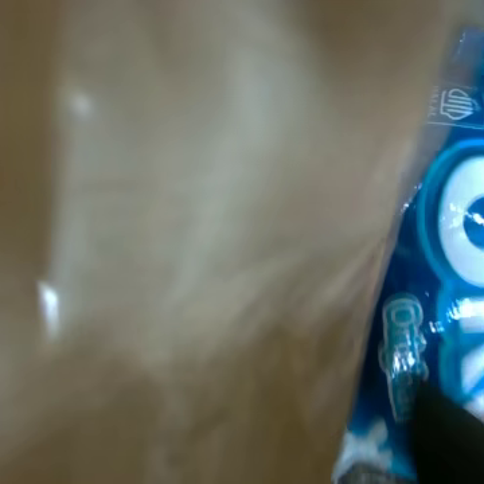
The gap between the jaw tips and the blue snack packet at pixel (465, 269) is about 63 mm.
